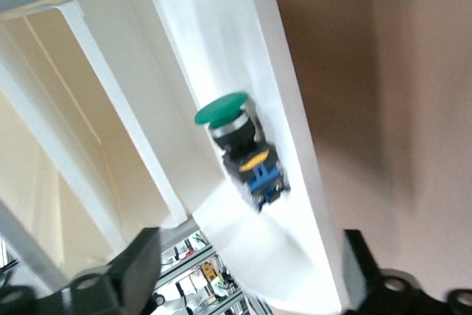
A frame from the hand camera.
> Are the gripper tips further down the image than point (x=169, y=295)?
no
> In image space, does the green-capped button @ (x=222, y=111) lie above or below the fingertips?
above
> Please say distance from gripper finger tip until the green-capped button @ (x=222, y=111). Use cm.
14.6
